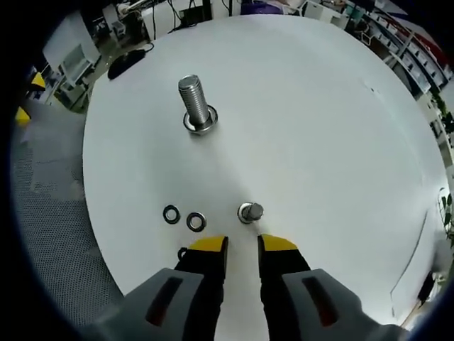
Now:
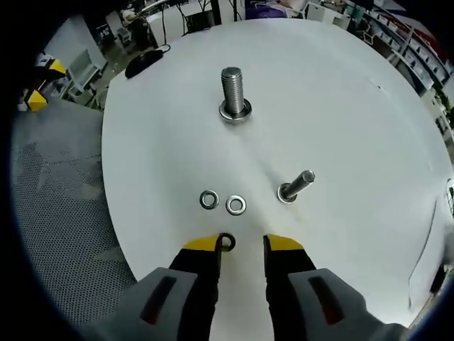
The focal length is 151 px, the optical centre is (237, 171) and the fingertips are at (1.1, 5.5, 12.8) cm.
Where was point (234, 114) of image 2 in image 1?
[199, 125]
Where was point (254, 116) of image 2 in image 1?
[222, 124]
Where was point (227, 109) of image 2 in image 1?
[191, 119]
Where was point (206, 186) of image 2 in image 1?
[170, 200]
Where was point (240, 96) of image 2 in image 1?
[203, 106]
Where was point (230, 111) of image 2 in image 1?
[194, 121]
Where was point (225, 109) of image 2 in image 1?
[189, 120]
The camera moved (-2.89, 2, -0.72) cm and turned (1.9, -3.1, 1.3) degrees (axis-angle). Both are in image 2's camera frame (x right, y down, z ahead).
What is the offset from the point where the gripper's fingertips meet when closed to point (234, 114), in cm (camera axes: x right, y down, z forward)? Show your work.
Match in image 1: (199, 125)
Lens distortion: too large to triangulate
Depth by eye ≈ 15.5 cm
Right of the camera ≈ -0.3 cm
Down from the camera ≈ -6.1 cm
Offset = (right, down, depth) - fingertips = (-0.3, -6.1, 15.5) - (1.1, 5.5, 12.8) = (-1.4, -11.6, 2.7) cm
Between the fingers? no
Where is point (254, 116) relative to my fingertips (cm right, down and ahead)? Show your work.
Match in image 1: (222, 124)
Lens distortion: small
With the camera's turn undone = (222, 124) rotated by (-1.9, 3.1, -1.3) degrees = (229, 130)
Parallax in x = 229 - 254 = -25 px
Pixels from centre = 229 - 237 = -8 px
Depth = (focal length × move right - pixels from centre × move ahead) / parallax = (151 × (-2.89) - (-8) × (-0.72)) / (-25) = (-436.39 - 5.76) / (-25) = -442.15 / (-25) = 17.7 cm
Right of the camera ≈ 2.1 cm
Down from the camera ≈ -6.8 cm
Offset = (right, down, depth) - fingertips = (2.1, -6.8, 17.7) - (1.1, 5.5, 12.8) = (1.0, -12.3, 4.9) cm
Between the fingers? no
